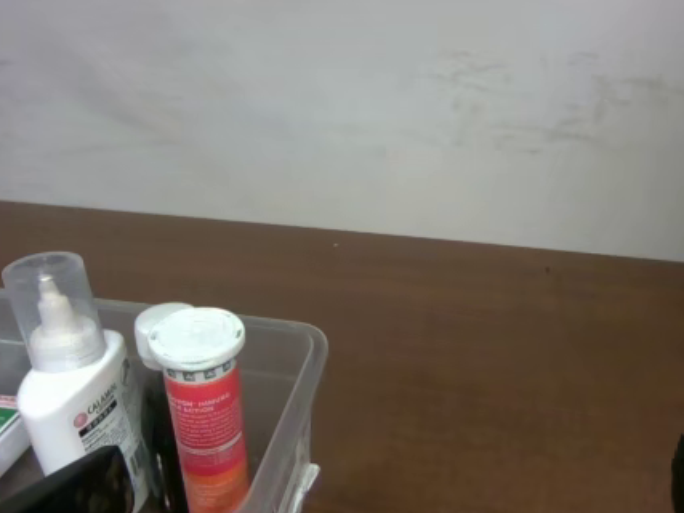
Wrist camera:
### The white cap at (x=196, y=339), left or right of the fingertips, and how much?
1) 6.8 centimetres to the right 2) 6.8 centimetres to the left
2) 6.8 centimetres to the left

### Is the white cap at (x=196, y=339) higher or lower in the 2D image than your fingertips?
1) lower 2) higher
2) higher

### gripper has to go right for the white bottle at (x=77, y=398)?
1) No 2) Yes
1) No

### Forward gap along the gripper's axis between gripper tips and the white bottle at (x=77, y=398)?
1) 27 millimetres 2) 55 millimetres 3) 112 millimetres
3) 112 millimetres

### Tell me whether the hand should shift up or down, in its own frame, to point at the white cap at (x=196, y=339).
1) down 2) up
1) down

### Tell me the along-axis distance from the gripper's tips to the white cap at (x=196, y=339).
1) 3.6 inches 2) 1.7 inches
1) 3.6 inches

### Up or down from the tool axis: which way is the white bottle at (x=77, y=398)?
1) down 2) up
1) down

